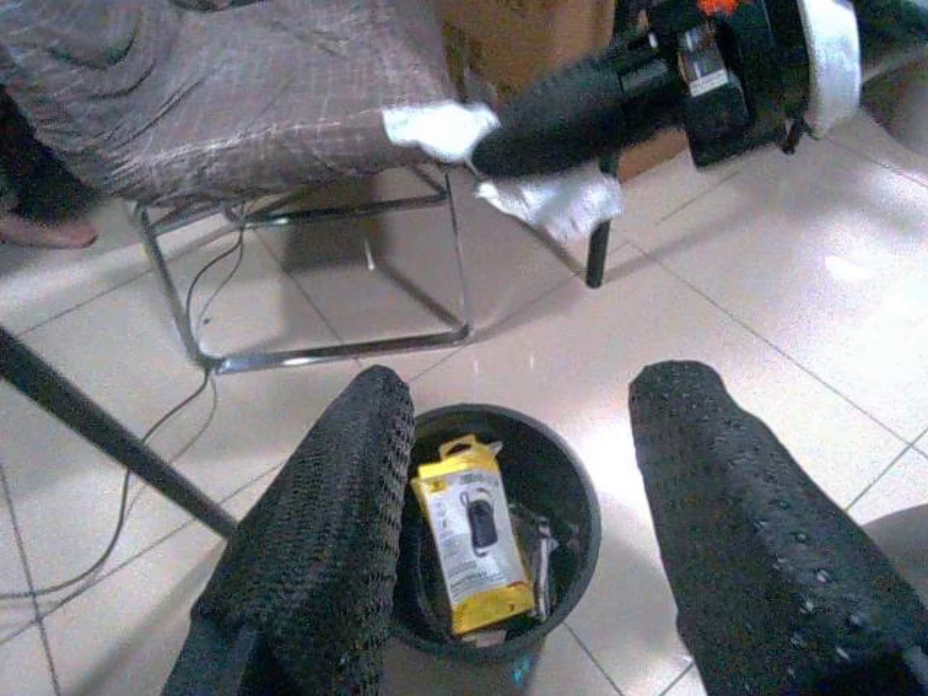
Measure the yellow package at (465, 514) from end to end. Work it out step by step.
Physical size ≈ 20.4 cm
Edge pixels: (446, 444), (495, 622)
Size in pixels = √((495 - 446)² + (622 - 444)²) = 185 px
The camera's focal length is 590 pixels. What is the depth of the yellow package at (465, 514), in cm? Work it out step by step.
Distance = focal length · physical size / size in pixels = 590 · 20.4 / 185 = 65.1 cm
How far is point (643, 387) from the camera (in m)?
0.097
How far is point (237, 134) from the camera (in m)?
0.660
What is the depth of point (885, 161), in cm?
114.5
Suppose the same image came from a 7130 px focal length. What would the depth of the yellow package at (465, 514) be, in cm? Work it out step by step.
Distance = focal length · physical size / size in pixels = 7130 · 20.4 / 185 = 786.2 cm
